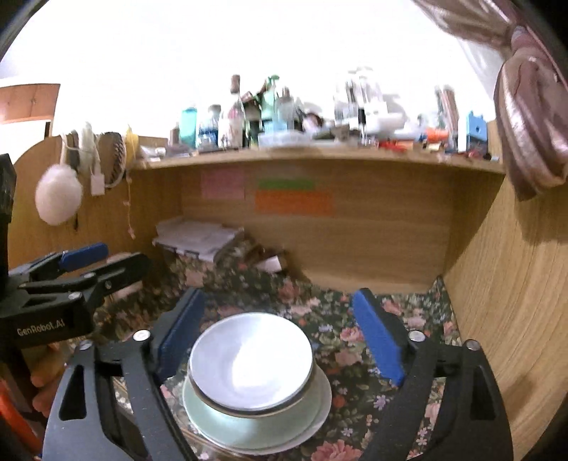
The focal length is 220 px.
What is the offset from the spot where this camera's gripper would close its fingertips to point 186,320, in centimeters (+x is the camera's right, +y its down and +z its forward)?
(-4.2, 0.1, -4.3)

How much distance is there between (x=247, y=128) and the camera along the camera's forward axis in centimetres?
38.6

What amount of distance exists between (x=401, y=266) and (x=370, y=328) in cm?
49.5

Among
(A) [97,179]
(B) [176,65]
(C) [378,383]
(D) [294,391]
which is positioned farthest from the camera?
(B) [176,65]

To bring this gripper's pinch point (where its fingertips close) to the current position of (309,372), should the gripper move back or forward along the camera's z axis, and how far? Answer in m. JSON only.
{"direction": "forward", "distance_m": 0.078}

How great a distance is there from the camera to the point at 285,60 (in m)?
0.462

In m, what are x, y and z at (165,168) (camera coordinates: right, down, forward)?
(-0.334, -0.198, 0.571)

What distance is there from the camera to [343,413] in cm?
21.4

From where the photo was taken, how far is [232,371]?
0.823 feet

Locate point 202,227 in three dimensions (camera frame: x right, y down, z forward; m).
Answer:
(-0.215, -0.023, 0.599)

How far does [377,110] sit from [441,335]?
0.502 metres

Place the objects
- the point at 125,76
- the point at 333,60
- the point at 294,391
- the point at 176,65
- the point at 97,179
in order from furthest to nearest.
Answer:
the point at 176,65 → the point at 125,76 → the point at 333,60 → the point at 97,179 → the point at 294,391

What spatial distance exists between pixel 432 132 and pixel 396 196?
0.216m

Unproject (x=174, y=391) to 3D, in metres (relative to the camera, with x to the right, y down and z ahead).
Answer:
(-0.157, 0.238, 0.244)

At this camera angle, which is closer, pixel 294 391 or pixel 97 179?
pixel 294 391

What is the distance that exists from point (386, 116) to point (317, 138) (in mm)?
138

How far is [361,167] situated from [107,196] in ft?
1.962

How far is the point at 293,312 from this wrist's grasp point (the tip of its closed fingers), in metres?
0.374

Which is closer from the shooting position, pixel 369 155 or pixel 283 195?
pixel 369 155

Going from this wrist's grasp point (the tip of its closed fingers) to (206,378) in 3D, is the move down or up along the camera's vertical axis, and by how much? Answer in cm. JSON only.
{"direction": "down", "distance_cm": 13.5}

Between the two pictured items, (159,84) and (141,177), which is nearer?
(141,177)

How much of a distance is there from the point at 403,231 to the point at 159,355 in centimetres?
54.4

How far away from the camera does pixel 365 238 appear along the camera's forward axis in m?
0.513

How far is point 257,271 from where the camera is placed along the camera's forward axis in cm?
50.5

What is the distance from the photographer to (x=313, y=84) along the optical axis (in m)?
0.463

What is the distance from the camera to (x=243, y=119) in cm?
36.8

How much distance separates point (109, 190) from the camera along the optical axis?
391 millimetres
